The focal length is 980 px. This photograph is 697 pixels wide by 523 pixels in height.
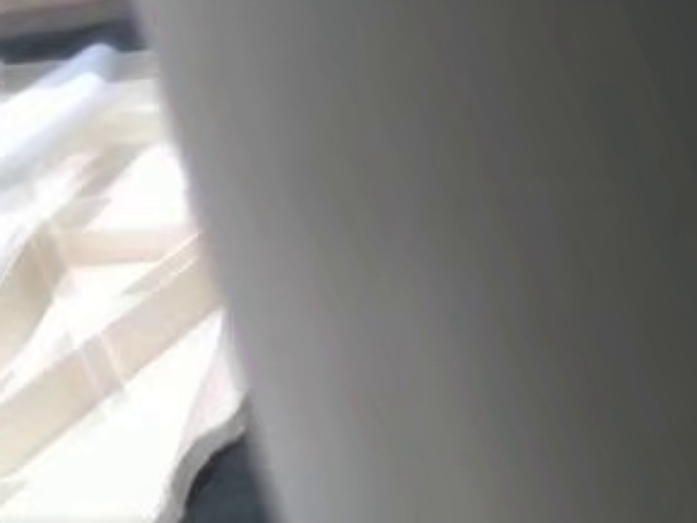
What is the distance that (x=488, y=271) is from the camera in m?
0.051

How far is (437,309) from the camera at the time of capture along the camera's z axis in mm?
53

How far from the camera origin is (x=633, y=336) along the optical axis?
5.0 cm

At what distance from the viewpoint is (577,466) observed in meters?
0.054

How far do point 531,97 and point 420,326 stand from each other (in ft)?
0.046

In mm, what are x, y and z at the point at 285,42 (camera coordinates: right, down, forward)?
(-3, -11, 52)

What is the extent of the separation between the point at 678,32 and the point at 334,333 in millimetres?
26

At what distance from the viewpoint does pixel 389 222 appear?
5.3 centimetres

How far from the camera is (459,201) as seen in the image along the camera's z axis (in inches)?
1.98

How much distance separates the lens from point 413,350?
2.18 inches

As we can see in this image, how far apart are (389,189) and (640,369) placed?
1.6 centimetres

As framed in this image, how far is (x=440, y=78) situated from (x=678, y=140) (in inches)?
0.48

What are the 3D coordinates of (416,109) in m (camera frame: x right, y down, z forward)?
(0.004, -0.008, 0.050)

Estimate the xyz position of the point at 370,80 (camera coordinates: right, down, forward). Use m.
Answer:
(0.001, -0.009, 0.051)

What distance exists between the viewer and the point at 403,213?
52mm

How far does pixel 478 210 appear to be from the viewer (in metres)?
0.050
